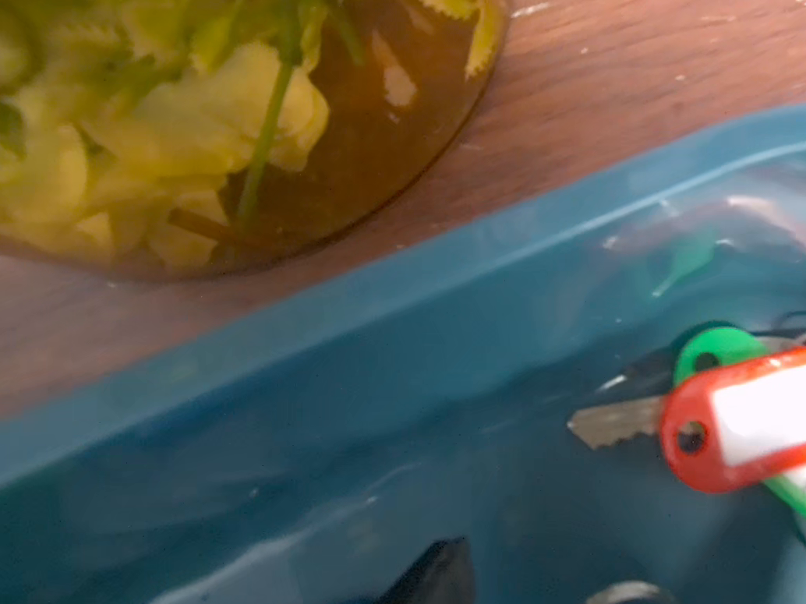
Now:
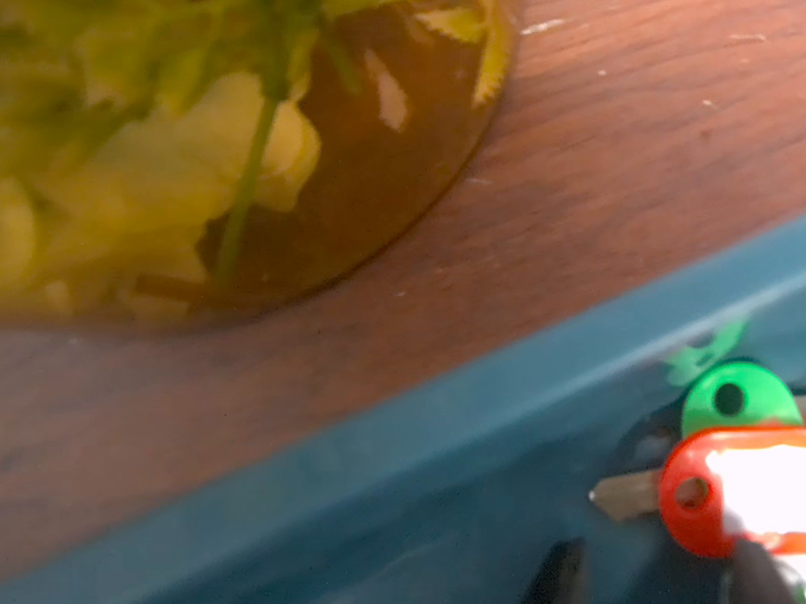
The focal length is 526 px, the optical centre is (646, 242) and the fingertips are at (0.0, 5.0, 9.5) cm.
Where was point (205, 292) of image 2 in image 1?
[228, 234]
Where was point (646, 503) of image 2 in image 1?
[619, 431]
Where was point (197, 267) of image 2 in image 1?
[220, 213]
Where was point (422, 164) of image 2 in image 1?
[419, 130]
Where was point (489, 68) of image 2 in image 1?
[480, 44]
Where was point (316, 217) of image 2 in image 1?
[324, 177]
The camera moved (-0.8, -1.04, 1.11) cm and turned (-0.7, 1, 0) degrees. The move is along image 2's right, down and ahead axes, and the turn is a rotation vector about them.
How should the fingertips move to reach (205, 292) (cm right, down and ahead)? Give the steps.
In image 1: (228, 234)
Lens distortion: small
Corrected for the turn = (228, 234) rotated by (0.7, -1, 0) degrees = (213, 227)
Disparity in y = 227 - 292 = -65 px
Pixels from centre = 227 - 242 = -15 px
Depth = (focal length * move down - pixels from centre * move ahead) / disparity = (526 * (-1.04) - (-15) * 1.11) / (-65) = (-547.04 - (-16.65)) / (-65) = -530.39 / (-65) = 8.2 cm
Right of the camera = (x - centre x) * depth / focal length = (205 - 646) * 8.2 / 526 = -6.9 cm
Down from the camera = (y - centre y) * depth / focal length = (292 - 242) * 8.2 / 526 = 0.8 cm
Offset = (right, down, depth) - fingertips = (-6.9, 0.8, 8.2) - (0.0, 5.0, 9.5) = (-6.9, -4.2, -1.3) cm
Would closing now pinch that exact spot? no
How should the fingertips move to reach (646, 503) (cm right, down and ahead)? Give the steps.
In image 1: (619, 431)
Lens distortion: small
Corrected for the turn = (619, 431) rotated by (0.7, -1, 0) degrees = (610, 424)
Disparity in y = 424 - 503 = -79 px
Pixels from centre = 424 - 242 = 182 px
Depth = (focal length * move down - pixels from centre * move ahead) / disparity = (526 * (-1.04) - 182 * 1.11) / (-79) = (-547.04 - 202.02) / (-79) = -749.06 / (-79) = 9.5 cm
Right of the camera: about 0.0 cm
Down from the camera: about 4.4 cm
Offset = (right, down, depth) - fingertips = (0.0, 4.4, 9.5) - (0.0, 5.0, 9.5) = (0.0, -0.6, 0.0) cm
Would closing now pinch that exact spot? yes
